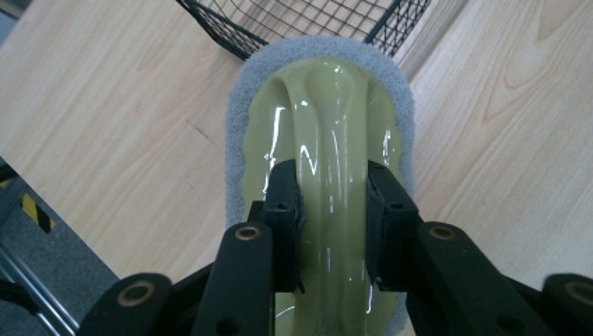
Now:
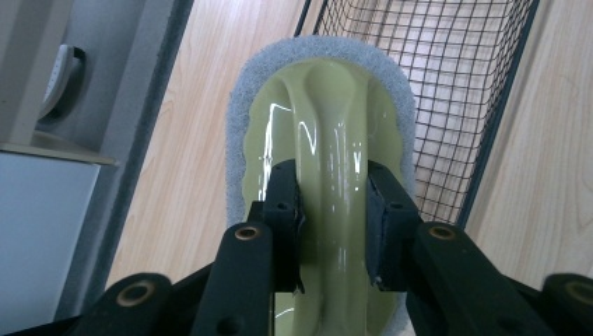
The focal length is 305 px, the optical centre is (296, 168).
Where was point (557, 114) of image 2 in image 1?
[501, 13]
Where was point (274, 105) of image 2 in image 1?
moved
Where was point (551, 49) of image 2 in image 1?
out of view
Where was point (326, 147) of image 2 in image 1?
moved
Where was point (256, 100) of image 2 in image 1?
moved
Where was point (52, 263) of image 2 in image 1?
out of view
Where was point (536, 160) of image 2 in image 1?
[467, 53]
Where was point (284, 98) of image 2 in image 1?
moved
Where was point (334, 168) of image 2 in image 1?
moved
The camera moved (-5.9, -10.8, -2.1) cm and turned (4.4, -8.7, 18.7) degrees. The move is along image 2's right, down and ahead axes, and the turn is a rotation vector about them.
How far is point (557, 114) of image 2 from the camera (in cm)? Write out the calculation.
Match in image 1: (501, 13)
Lens distortion: small
Without the rotation = (501, 13) rotated by (-4.4, 8.7, -18.7) degrees = (500, -41)
Parallax in y = -41 − 114 = -155 px
Pixels from centre = -41 − 168 = -209 px
Depth = (focal length × move down − pixels from centre × move ahead) / parallax = (305 × (-10.8) − (-209) × (-2.1)) / (-155) = (-3294 − 438.9) / (-155) = -3732.9 / (-155) = 24.1 cm
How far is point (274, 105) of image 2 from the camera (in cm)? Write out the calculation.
Match in image 1: it moved, so can't triangulate
Depth by eye ≈ 9.7 cm
